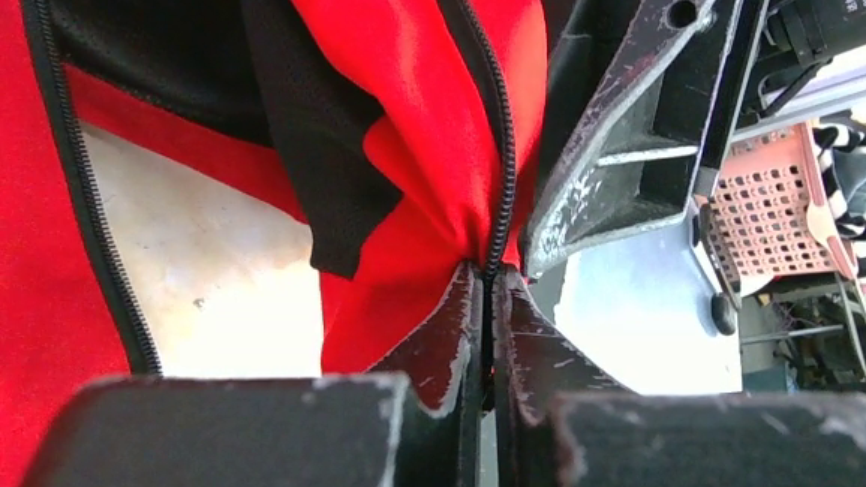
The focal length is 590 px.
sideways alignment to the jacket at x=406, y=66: 1.9 centimetres to the left.
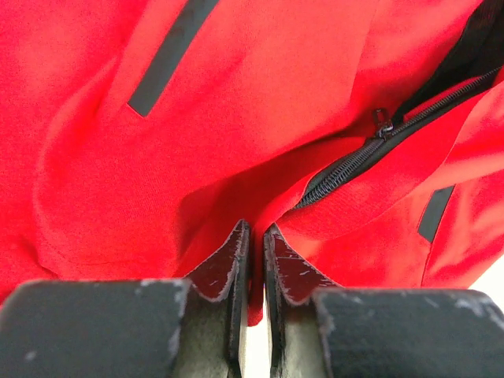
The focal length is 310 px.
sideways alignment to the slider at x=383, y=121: 7.1 centimetres to the right.
